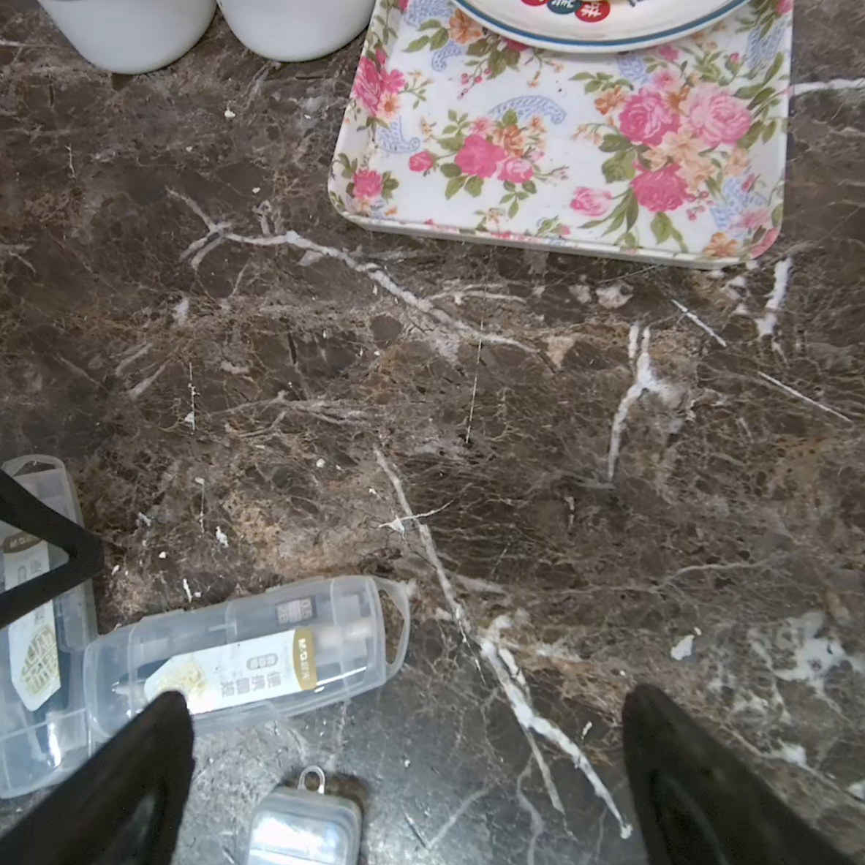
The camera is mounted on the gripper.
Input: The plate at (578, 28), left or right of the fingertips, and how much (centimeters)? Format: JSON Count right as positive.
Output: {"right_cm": 8.8}
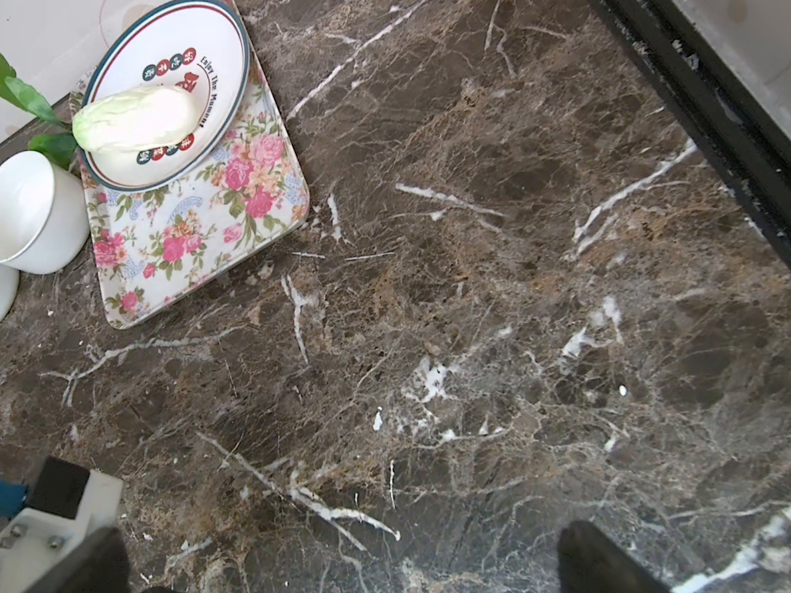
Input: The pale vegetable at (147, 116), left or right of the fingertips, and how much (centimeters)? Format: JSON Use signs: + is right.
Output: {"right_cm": -17.4}
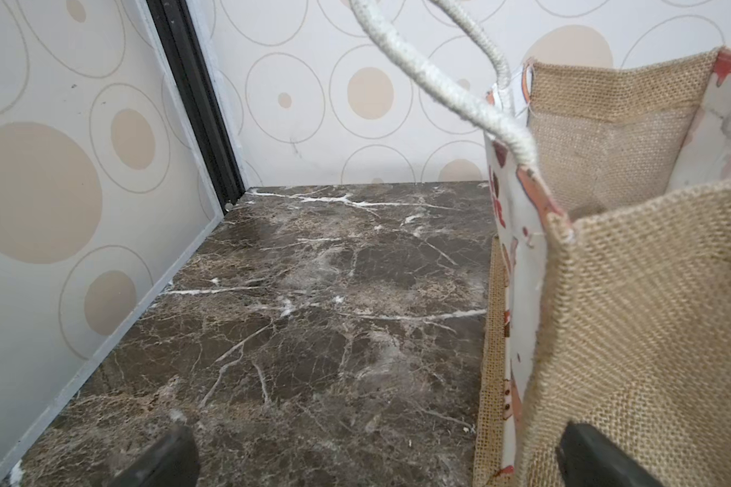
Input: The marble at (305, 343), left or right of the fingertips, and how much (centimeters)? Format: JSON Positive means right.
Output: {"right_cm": -5.5}
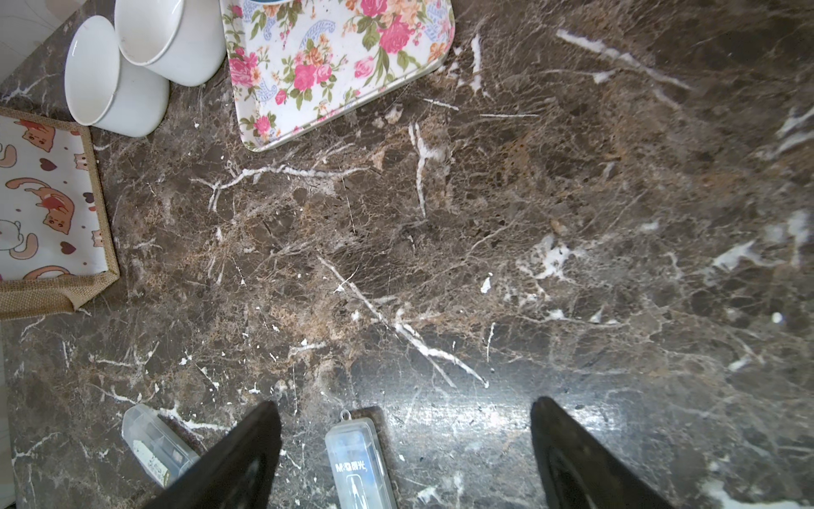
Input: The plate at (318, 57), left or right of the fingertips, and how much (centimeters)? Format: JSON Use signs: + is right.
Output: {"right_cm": -8.1}
